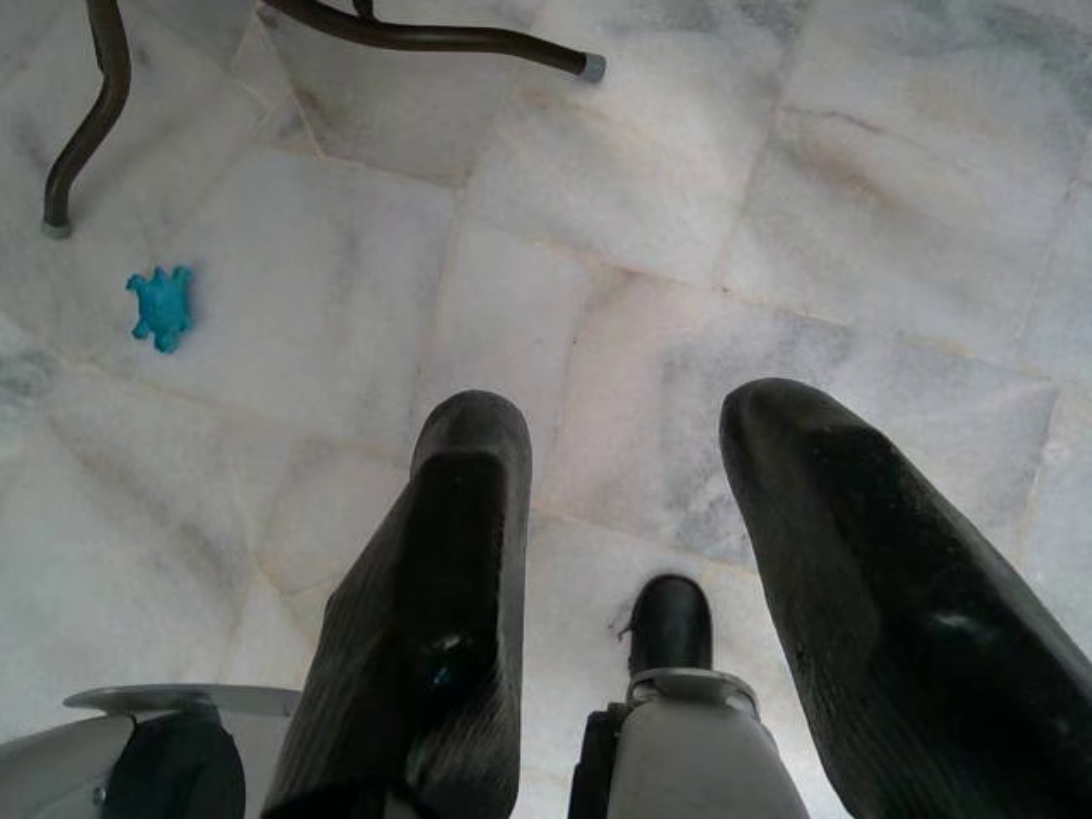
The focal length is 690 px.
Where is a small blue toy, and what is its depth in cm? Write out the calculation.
Location: (164, 297)
Endpoints: (159, 267), (159, 350)
Size in pixels = 350 - 267 = 83 px
Physical size ≈ 9.3 cm
Distance = focal length · physical size / size in pixels = 690 · 9.3 / 83 = 77.3 cm
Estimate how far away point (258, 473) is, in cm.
70.3
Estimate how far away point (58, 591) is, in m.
0.719
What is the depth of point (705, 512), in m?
0.637
